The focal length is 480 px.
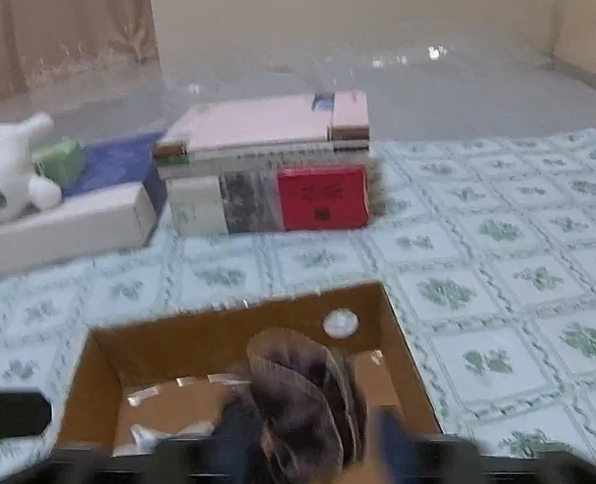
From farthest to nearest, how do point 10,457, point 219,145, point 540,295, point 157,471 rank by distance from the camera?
point 219,145 > point 540,295 > point 10,457 > point 157,471

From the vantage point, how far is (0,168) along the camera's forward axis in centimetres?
49.3

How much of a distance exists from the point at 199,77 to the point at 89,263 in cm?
91.6

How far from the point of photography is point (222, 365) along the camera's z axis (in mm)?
350

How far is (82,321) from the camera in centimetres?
43.2

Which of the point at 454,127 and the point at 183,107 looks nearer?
the point at 454,127

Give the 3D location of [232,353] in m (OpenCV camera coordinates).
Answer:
(-0.048, 0.080, 0.346)

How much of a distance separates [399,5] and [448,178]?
2.897 ft

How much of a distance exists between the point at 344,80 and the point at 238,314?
2.964ft

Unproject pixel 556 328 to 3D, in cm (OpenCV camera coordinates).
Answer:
(21.8, 6.8, 36.8)

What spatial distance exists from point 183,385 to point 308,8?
116.9 centimetres

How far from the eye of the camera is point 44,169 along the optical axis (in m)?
0.548

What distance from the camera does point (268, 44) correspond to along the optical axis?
1.278m

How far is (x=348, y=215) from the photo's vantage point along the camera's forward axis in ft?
1.708

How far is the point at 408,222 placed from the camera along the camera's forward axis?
0.526 meters

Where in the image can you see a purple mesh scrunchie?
(302,408)

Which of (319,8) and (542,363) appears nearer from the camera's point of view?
(542,363)

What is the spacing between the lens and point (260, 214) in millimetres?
533
